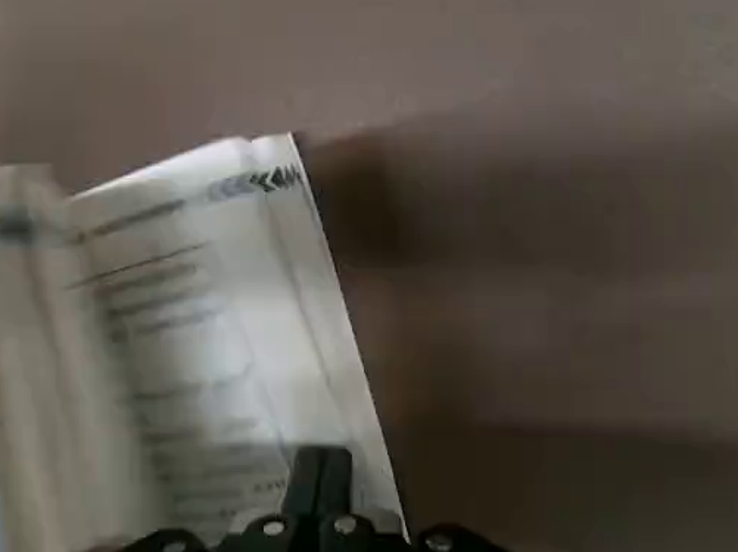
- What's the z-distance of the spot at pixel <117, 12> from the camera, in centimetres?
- 16.8 cm
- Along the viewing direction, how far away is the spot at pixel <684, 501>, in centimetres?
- 12.0 cm
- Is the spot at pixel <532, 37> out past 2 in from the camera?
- yes
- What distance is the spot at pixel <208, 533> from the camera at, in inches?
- 6.5 in
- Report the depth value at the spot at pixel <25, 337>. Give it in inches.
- 5.8 in
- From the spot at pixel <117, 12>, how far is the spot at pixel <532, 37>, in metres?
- 0.125 m
